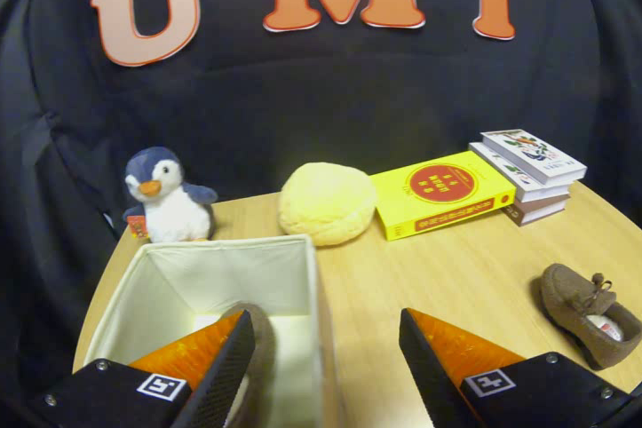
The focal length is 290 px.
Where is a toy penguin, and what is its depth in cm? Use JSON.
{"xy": [166, 197], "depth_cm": 41.8}
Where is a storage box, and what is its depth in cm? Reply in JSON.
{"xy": [212, 284], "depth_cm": 30.9}
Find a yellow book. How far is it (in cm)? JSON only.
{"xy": [441, 194], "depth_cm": 49.6}
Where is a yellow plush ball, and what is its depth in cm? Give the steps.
Pixel: (326, 202)
Edges: (279, 196), (375, 214)
Size in the image = √((375 − 279)² + (214 − 196)²) = 98 px
Physical size ≈ 15.4 cm
Distance from the camera = focal length × physical size / size in the image = 290 × 15.4 / 98 = 45.6 cm
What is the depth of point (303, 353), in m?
0.30
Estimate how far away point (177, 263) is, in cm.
29.0
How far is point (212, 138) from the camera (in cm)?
64.5
